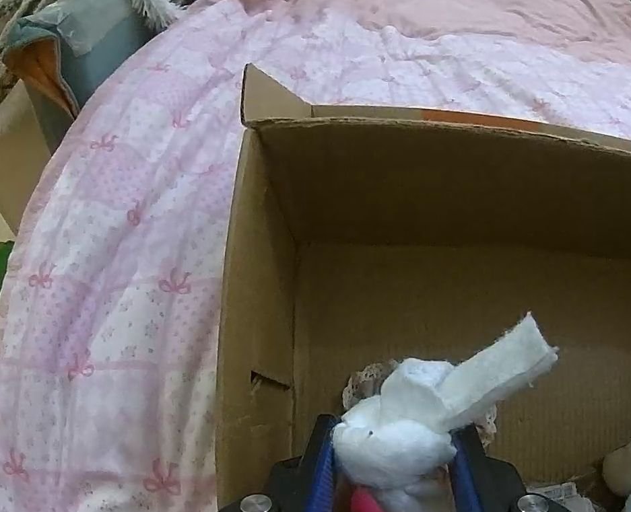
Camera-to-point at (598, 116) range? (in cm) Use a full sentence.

In camera coordinates, the point at (598, 116) has a depth of 45.5 cm.

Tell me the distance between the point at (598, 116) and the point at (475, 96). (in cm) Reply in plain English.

Straight-line distance, the point at (598, 116) to the point at (475, 96): 18.1 cm.

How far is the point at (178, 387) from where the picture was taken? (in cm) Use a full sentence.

In this image, the depth of the point at (178, 387) is roughly 23.4 cm.

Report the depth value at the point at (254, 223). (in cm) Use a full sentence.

The camera is separated from the point at (254, 223) by 14.3 cm.

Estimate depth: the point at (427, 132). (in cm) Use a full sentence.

From the lens, the point at (427, 132) is about 13.7 cm away.

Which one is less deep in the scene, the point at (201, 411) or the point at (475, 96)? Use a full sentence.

Out of the point at (201, 411) and the point at (475, 96), closest to the camera is the point at (201, 411).

